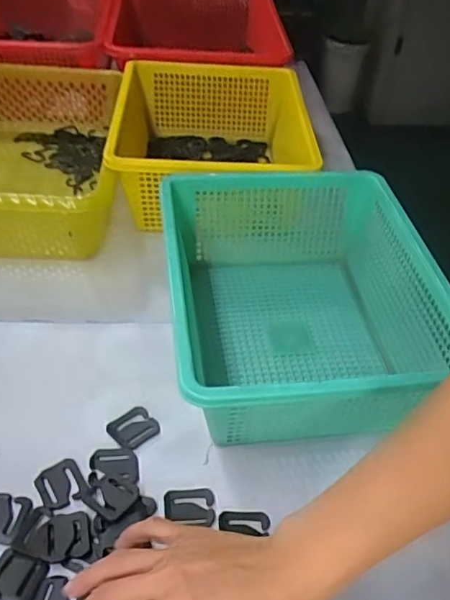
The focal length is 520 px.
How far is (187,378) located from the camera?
36.0 cm

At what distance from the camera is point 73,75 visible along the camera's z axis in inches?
30.88

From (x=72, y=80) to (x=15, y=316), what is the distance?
0.402 meters

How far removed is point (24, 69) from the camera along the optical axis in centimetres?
77.5

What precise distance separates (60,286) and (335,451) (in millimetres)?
341

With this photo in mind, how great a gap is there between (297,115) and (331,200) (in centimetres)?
30.1

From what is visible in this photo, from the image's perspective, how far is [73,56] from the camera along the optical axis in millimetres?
784

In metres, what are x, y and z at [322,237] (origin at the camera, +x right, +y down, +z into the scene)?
(0.114, -0.067, 0.619)

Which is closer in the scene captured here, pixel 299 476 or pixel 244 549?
pixel 244 549

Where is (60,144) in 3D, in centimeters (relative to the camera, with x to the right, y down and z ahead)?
(-22.7, -20.8, 78.6)

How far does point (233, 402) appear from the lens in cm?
35.2

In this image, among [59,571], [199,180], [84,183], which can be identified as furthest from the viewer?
[84,183]

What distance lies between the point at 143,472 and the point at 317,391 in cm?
16.1

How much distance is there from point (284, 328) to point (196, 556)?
0.298 metres

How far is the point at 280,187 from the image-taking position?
1.918 feet

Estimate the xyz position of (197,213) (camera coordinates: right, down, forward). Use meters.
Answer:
(-0.028, -0.088, 0.588)

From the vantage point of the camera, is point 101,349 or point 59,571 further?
point 101,349

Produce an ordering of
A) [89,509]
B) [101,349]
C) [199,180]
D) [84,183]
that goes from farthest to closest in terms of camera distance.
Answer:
[84,183] > [199,180] > [101,349] > [89,509]

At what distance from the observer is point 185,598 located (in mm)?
258

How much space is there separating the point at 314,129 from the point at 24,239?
19.69 inches

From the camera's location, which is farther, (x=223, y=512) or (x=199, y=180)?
(x=199, y=180)

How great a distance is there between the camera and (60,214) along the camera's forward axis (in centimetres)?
55.5

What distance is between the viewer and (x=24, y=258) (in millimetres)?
604
